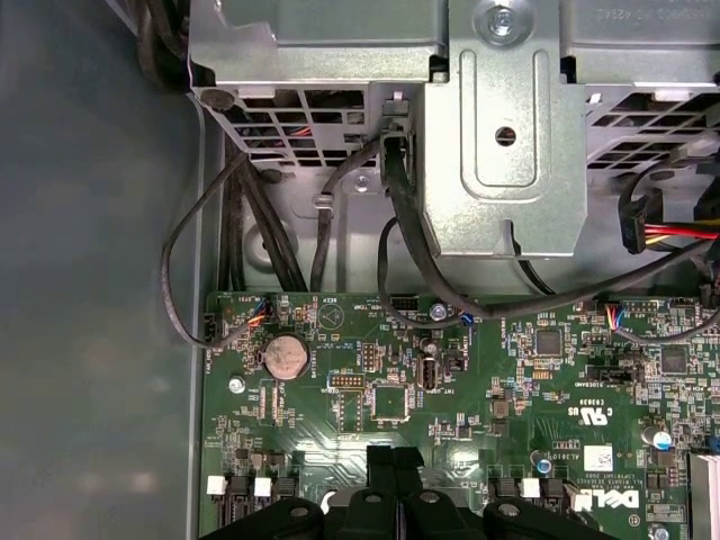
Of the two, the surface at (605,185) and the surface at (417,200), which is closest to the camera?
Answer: surface at (417,200)
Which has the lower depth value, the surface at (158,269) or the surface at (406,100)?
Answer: surface at (406,100)
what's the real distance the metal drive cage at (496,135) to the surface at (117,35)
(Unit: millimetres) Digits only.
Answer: 124
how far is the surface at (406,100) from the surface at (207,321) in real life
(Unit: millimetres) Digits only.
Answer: 130
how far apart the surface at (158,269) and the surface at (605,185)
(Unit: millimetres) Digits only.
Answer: 218
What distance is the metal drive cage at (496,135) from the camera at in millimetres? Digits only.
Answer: 132
